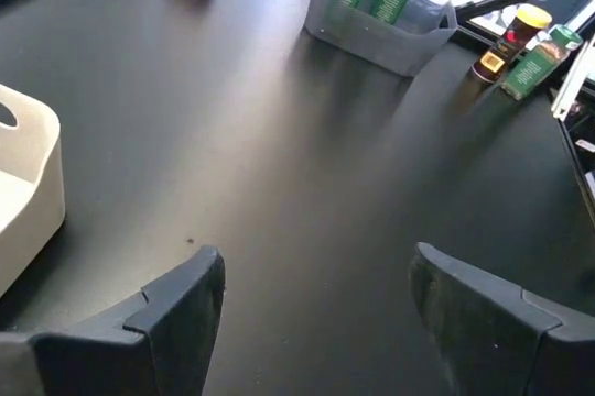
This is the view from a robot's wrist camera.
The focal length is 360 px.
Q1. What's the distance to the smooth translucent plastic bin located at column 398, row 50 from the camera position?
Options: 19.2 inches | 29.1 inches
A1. 19.2 inches

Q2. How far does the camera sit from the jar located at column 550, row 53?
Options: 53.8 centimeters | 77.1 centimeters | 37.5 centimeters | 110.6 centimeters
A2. 53.8 centimeters

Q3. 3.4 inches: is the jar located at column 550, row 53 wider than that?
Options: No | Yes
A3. No

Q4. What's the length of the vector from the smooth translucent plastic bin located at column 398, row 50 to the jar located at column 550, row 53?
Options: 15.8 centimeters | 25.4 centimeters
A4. 25.4 centimeters

